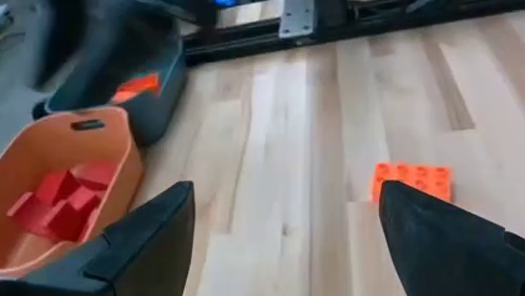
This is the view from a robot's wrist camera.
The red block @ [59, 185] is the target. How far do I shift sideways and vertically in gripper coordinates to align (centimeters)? Aligning the claw with the red block @ [59, 185] in the gripper's own frame takes 23 cm to the left and 16 cm down.
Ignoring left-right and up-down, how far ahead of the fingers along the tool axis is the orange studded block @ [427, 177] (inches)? Roughly 9 in ahead of the tips.
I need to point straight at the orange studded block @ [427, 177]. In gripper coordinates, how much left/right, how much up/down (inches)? It's 6 in to the right and 4 in down.
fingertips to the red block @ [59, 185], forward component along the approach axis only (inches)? 12 in.
